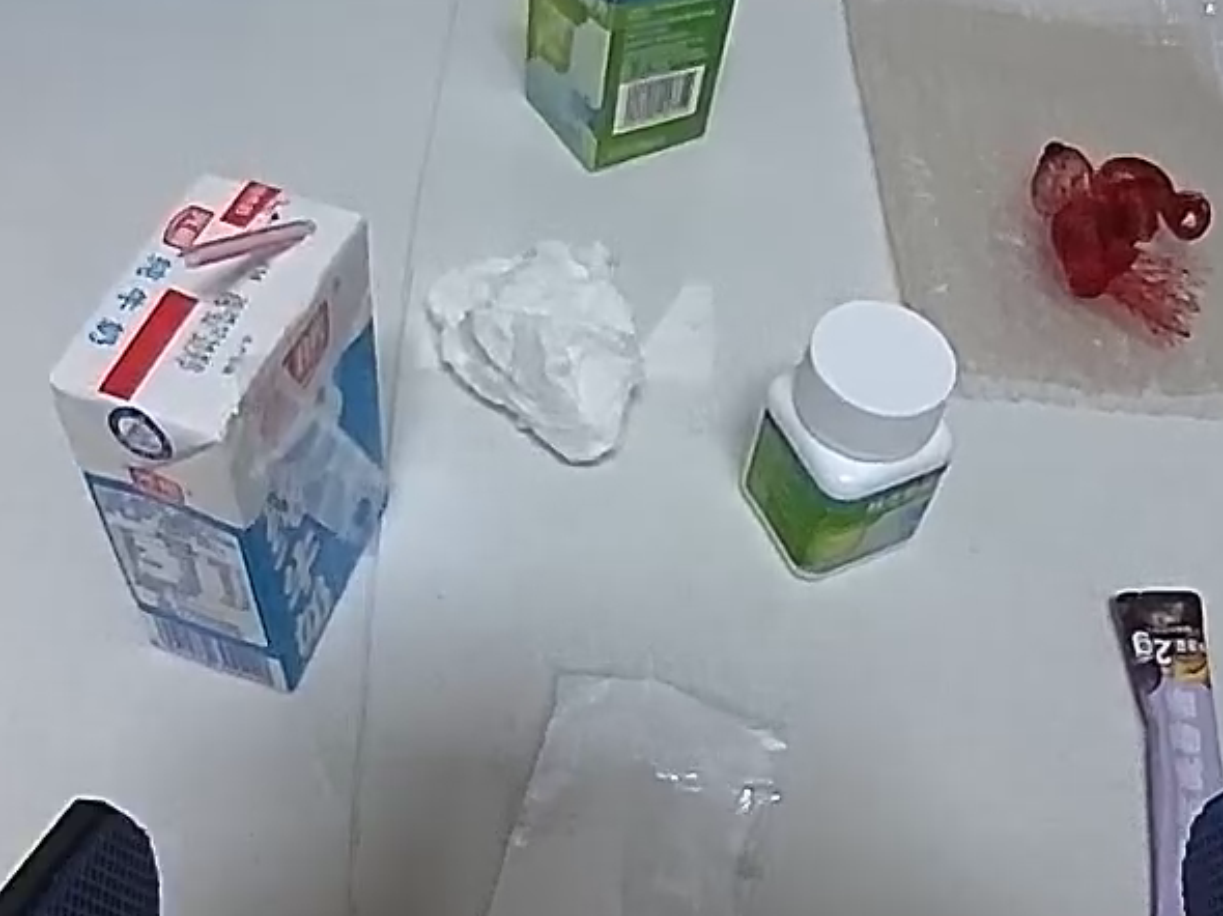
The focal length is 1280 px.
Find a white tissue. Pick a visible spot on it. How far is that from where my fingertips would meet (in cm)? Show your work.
Where the fingertips would meet: pixel (661, 803), depth: about 13.1 cm
White tissue: pixel (533, 328), depth: about 35.1 cm
Forward = object depth - fingertip depth = 35.1 - 13.1 = 22.0 cm
Right of the fingertips: about -3.6 cm
Down from the fingertips: about -7.4 cm
Total distance = sqrt(forward^2 + right^2 + down^2) = sqrt(22.0^2 + (-3.6)^2 + (-7.4)^2) = 23.5 cm
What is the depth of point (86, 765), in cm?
28.8
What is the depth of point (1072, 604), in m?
0.348
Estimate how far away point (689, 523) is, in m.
0.350
